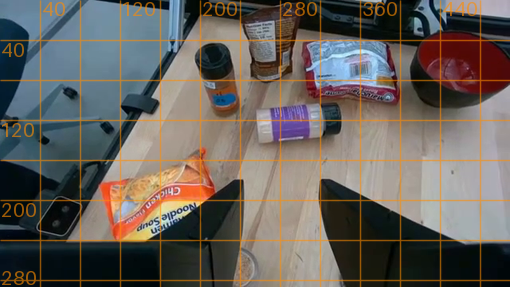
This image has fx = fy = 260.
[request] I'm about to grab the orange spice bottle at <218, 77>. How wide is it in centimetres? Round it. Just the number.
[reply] 4
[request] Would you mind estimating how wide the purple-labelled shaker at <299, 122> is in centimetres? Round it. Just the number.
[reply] 5
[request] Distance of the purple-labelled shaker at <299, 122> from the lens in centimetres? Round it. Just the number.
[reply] 34
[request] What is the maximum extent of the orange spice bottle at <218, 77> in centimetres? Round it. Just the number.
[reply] 10
